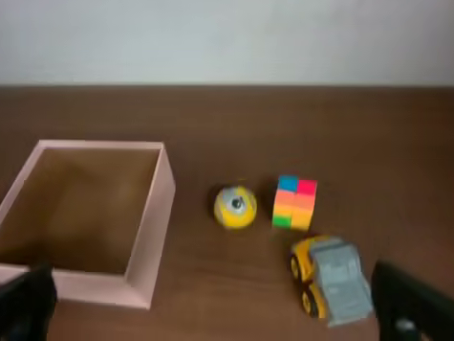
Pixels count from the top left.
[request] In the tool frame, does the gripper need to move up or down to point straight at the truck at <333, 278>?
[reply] down
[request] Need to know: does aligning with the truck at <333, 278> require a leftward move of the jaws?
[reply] no
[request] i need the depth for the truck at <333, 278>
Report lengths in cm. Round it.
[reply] 32 cm
